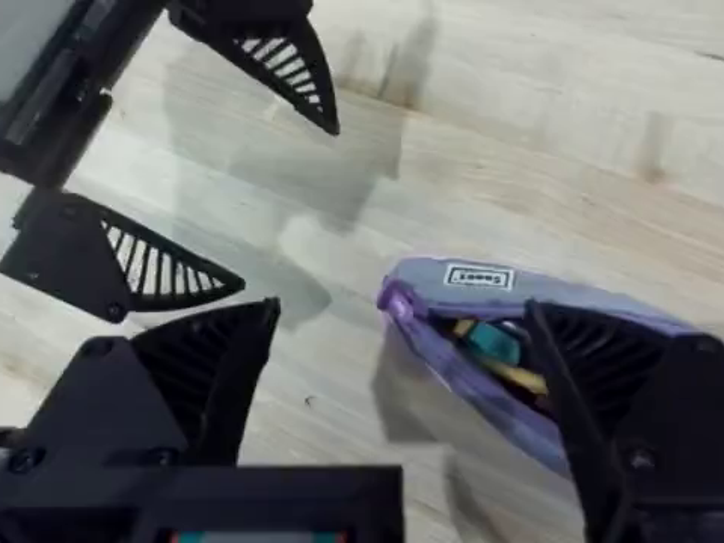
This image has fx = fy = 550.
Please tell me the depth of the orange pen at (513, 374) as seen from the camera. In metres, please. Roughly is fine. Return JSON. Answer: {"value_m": 0.32}
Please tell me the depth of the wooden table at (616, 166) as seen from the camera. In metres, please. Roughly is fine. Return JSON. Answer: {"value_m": 0.35}
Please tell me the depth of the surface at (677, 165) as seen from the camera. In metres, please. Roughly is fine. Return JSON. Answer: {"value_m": 0.34}
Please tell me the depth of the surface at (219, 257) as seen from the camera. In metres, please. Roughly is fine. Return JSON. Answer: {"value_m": 0.44}
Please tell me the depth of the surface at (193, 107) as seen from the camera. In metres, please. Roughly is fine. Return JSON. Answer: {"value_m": 0.46}
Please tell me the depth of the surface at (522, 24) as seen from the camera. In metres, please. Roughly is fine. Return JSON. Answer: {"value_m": 0.38}
